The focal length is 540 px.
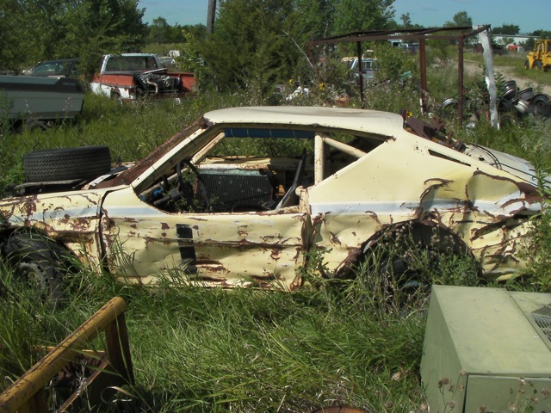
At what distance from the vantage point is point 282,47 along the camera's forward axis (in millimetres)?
13727

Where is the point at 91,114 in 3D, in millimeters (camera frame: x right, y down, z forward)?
(-3661, -1826, 10758)

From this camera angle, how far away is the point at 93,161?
4477 mm

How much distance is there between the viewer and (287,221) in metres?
3.46

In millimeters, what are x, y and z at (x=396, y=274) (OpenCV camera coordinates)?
(792, 448, 3535)

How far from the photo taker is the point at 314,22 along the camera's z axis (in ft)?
82.3

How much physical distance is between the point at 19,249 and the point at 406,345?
2688mm

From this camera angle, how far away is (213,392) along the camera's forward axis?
270cm

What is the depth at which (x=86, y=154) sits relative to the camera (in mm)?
4406

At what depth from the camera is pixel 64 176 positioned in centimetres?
432

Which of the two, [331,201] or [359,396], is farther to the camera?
[331,201]

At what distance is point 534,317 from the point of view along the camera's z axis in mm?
2348

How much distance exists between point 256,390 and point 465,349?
1049 mm

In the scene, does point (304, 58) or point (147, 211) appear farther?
point (304, 58)

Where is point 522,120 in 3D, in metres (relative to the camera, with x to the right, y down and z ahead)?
(4.32, -1.51, 9.45)

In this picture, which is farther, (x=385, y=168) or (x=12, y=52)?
(x=12, y=52)

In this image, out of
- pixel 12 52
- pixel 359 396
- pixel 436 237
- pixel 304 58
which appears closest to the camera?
pixel 359 396

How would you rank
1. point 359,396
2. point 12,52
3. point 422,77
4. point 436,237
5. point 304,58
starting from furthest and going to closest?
point 12,52, point 304,58, point 422,77, point 436,237, point 359,396

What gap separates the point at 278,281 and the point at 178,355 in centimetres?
88

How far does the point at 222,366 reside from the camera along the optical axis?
2844 mm

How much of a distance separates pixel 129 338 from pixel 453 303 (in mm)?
1931

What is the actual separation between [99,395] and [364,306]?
5.44 feet

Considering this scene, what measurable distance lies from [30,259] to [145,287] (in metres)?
0.85
